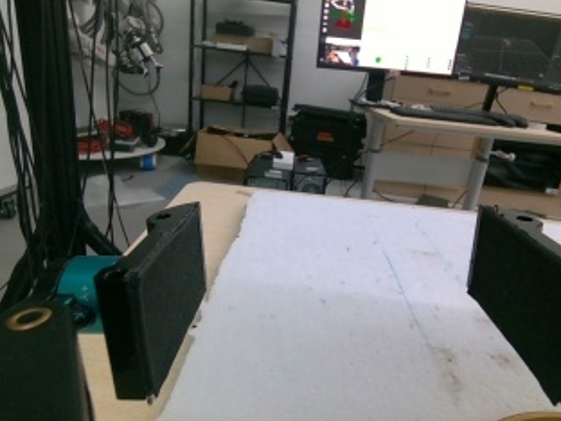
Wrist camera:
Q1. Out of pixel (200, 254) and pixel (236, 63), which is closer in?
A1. pixel (200, 254)

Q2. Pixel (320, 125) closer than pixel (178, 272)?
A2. No.

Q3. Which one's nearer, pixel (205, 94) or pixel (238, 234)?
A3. pixel (238, 234)

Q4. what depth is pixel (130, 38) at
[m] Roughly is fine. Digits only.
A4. 2.6

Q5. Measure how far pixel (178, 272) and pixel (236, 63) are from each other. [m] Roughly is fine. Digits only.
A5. 3.4

